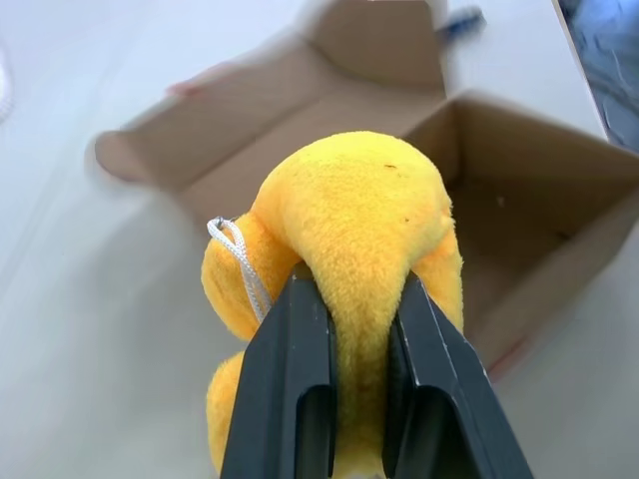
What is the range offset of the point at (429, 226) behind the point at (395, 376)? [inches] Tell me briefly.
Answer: The point at (429, 226) is 0.9 inches farther back.
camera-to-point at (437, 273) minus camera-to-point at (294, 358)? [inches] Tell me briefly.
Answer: Estimated 1.4 inches.
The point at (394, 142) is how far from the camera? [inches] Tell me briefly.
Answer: Looks like 3.8 inches.
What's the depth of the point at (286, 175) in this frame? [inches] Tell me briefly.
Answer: It's 3.7 inches away.
